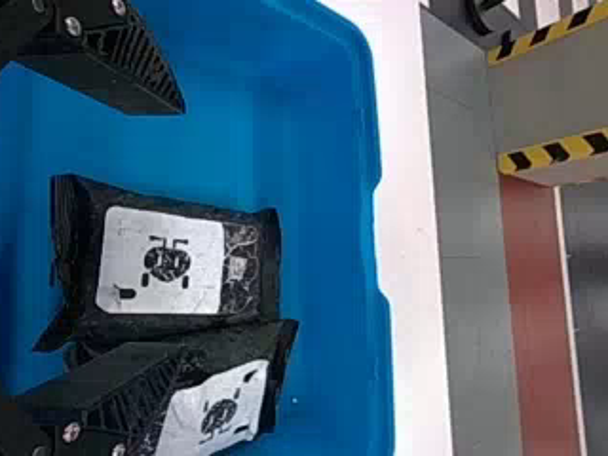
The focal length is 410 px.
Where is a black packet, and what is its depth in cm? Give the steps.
Position in the image: (162, 257)
Opposite edges: (53, 262), (278, 285)
Size in pixels = √((278 − 53)² + (285 − 262)²) = 226 px
Physical size ≈ 13.0 cm
Depth = focal length × physical size ÷ size in pixels = 410 × 13.0 ÷ 226 = 23.6 cm
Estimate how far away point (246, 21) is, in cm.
27.0
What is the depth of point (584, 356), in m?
2.894
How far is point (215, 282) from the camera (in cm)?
25.2
